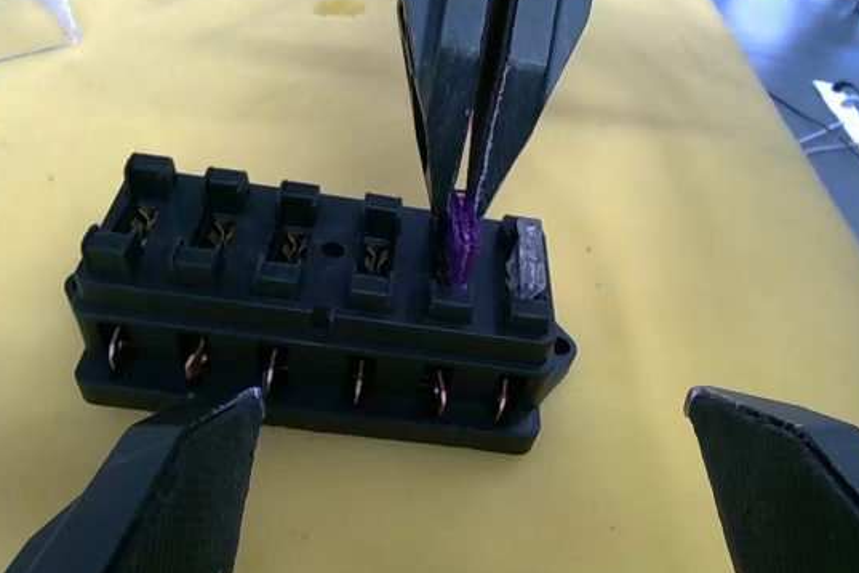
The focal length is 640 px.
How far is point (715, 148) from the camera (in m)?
0.214
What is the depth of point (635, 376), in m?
0.149
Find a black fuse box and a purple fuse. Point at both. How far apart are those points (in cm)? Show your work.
Black fuse box: pixel (215, 287), depth ~ 11.7 cm
Purple fuse: pixel (464, 224), depth ~ 12.3 cm
Offset in the image plane ~ 4.8 cm
Depth offset = 12.3 - 11.7 = 0.6 cm
Distance = sqrt(offset in the image plane**2 + depth offset**2) = sqrt(4.8**2 + 0.6**2) = 4.8 cm
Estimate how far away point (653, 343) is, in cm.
15.6
